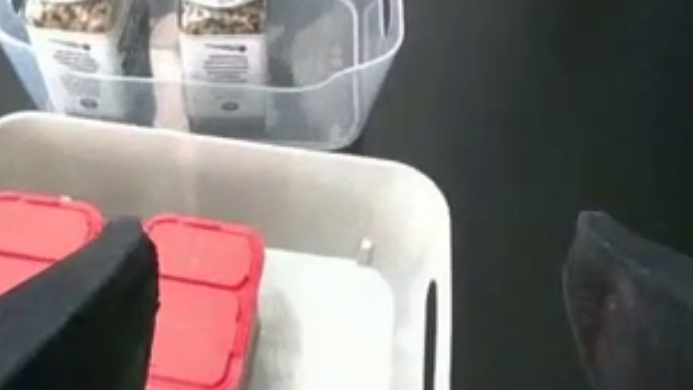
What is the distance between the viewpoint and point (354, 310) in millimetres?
356

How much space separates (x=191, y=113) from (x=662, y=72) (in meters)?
0.29

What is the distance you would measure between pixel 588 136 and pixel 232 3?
22.6 cm

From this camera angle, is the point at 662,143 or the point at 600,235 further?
the point at 662,143

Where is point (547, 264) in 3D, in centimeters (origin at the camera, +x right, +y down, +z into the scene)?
(10.0, 3.4, 38.6)

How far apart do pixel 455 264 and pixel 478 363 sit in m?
0.05

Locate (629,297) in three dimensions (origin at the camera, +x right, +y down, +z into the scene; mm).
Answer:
(33, 12, 91)

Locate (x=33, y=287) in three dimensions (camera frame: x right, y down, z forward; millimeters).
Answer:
(-34, 10, 79)

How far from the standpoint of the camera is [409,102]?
430 mm

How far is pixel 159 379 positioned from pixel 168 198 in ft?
0.35

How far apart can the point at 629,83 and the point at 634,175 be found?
2.65 inches

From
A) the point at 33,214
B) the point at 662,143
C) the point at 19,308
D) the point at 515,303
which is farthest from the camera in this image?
the point at 662,143

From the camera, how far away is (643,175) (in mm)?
423

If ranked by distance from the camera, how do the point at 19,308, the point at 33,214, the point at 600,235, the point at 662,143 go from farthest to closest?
the point at 662,143 > the point at 33,214 > the point at 600,235 > the point at 19,308

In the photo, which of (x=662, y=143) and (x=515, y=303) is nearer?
(x=515, y=303)

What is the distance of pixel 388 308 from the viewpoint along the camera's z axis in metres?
0.36

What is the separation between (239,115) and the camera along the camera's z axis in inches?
14.67

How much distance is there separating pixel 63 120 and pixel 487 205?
22.0 cm

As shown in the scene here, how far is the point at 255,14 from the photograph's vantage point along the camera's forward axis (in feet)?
1.07

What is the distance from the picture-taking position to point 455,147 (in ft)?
1.37

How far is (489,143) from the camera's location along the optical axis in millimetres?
421

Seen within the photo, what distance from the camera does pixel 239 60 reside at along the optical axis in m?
0.35
